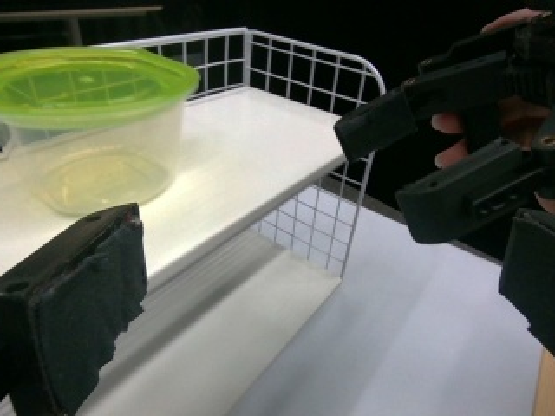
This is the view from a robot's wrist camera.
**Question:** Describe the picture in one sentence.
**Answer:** A clear plastic tub with a green lid sits on a white shelf with wire mesh sides, with black gripper parts and a person's fingers in view.

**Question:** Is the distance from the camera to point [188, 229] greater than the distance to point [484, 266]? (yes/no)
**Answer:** no

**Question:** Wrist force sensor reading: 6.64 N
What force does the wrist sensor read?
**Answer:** 6.64 N

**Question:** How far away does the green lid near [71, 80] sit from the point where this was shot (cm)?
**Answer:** approx. 21.7 cm

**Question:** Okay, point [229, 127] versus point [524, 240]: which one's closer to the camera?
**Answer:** point [524, 240]

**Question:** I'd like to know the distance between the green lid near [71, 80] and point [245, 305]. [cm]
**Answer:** approx. 26.1 cm

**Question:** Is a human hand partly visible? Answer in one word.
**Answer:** Yes

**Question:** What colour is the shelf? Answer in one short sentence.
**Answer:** The shelf is white.

